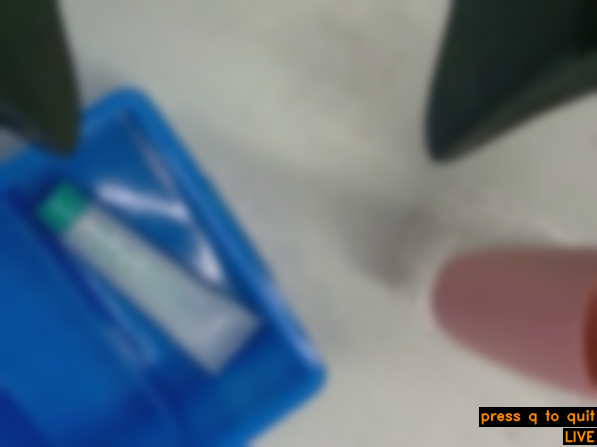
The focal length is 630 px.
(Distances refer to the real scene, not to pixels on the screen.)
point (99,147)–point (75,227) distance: 5cm
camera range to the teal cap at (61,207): 34cm
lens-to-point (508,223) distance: 47cm
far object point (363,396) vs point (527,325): point (363,396)
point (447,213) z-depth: 46cm
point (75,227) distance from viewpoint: 35cm
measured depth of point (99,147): 37cm
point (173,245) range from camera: 40cm
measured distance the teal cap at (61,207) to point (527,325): 25cm
